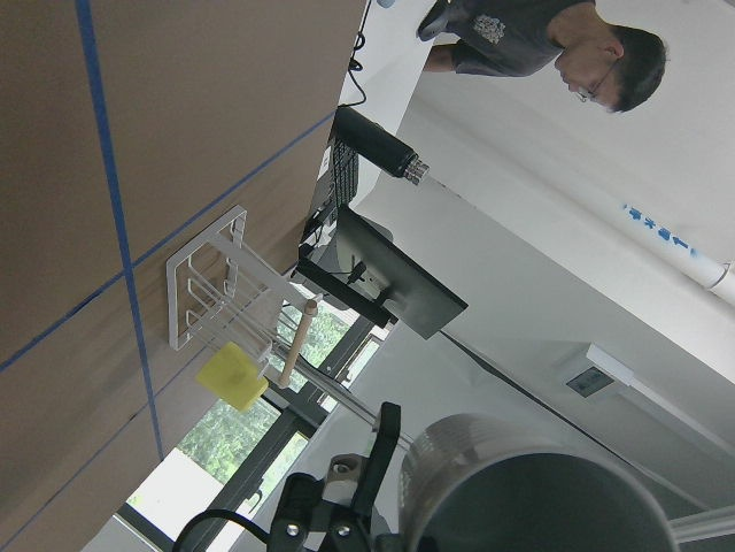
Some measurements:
The camera sees the spot at pixel column 704, row 202 at a depth of 8.3ft.
Measured from the camera, the spot at pixel column 634, row 386 is 8.2ft away.
Between the spot at pixel column 566, row 171 and the spot at pixel column 15, row 156, the one more in the foreground is the spot at pixel column 15, row 156.
Of the two, the spot at pixel column 231, row 345 and the spot at pixel column 311, row 31, the one nearest the camera is the spot at pixel column 311, row 31.
The scene depth at the spot at pixel column 623, row 227 is 8.0ft.
